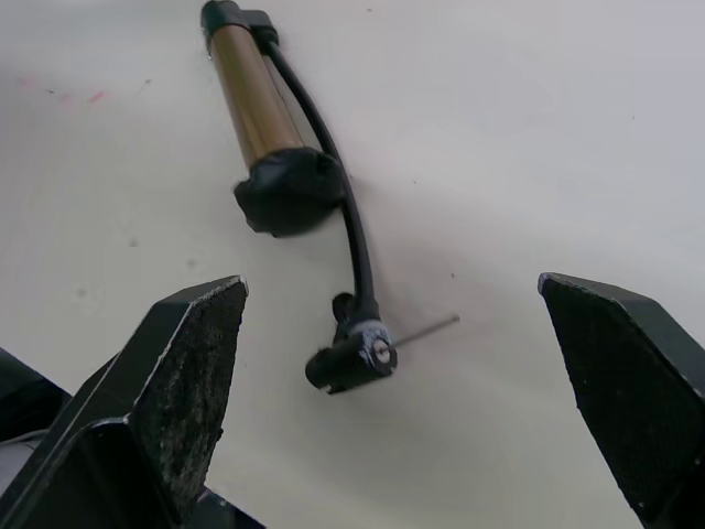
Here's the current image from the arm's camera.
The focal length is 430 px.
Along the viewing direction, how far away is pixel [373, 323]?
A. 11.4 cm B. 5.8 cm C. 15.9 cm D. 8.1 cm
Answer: C
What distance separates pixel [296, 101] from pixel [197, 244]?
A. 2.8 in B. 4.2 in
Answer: B
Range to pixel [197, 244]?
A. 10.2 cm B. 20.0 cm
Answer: B
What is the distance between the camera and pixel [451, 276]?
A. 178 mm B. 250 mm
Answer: A
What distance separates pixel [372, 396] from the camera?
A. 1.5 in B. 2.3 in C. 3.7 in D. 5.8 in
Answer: D
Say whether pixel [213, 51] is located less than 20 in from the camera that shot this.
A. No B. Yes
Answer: B
